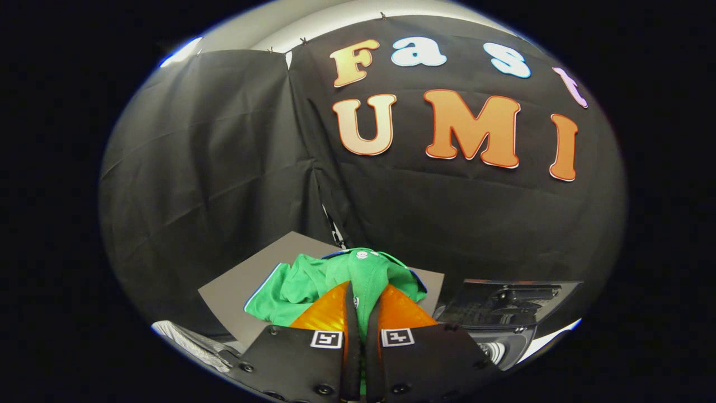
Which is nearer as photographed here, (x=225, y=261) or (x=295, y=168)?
(x=225, y=261)

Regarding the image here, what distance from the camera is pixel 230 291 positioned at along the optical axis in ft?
0.914

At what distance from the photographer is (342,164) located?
93.1 cm

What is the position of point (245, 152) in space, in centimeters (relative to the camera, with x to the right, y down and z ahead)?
(-52.3, -26.8, 64.0)

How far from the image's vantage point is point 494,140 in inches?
18.75

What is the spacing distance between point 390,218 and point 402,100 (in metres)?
0.644

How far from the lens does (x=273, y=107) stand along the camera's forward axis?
671 mm

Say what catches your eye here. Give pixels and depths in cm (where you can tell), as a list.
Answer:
- grey board [246,280]: 32.1 cm
- green shirt [313,280]
- washing machine [503,330]

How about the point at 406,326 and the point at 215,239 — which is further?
the point at 215,239

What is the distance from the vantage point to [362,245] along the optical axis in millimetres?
1143

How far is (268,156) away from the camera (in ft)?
2.462

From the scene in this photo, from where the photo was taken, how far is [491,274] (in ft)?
2.261

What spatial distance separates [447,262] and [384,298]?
87.5cm

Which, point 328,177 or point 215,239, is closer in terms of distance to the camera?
point 215,239

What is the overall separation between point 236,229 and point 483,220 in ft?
3.609

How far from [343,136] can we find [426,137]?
1.327 feet

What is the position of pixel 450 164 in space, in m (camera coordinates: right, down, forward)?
(0.343, -0.184, 0.632)

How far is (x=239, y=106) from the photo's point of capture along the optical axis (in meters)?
0.523
